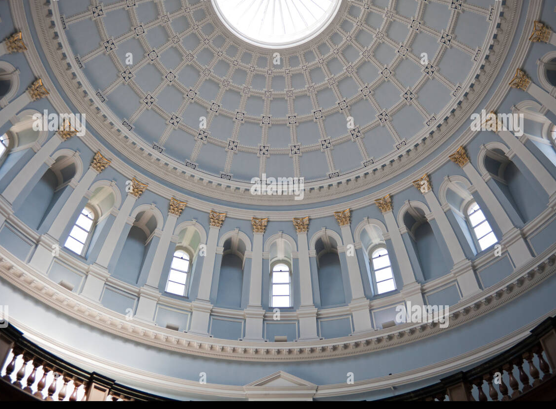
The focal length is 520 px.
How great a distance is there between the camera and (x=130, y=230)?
26.0m

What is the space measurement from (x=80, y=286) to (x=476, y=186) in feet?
57.6

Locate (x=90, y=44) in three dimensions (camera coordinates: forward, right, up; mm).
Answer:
(25555, -9227, 7837)

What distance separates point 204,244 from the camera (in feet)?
86.0

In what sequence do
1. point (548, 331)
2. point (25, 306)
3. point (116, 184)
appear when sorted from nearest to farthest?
point (548, 331), point (25, 306), point (116, 184)

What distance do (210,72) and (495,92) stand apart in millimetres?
15422

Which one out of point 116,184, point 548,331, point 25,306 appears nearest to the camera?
point 548,331

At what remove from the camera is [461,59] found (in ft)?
82.7

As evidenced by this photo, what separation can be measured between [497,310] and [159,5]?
22.3 meters

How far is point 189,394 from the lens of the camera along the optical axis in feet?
67.5

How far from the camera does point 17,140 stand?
22265 millimetres

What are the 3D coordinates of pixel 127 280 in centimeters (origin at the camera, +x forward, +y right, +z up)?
(2313, -674, -342)

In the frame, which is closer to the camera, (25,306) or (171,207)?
(25,306)

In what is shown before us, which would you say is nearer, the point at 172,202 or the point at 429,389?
the point at 429,389

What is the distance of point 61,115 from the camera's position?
2350 centimetres

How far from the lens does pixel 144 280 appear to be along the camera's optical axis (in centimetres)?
2366

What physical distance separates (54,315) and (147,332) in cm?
368

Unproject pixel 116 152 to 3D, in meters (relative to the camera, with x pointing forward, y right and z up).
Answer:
(25.94, -8.06, 2.62)

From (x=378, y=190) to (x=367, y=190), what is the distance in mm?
632

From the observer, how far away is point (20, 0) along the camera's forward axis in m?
20.9

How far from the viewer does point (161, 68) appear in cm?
2856

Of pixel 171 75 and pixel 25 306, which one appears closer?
pixel 25 306

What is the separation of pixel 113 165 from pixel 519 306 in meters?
18.9
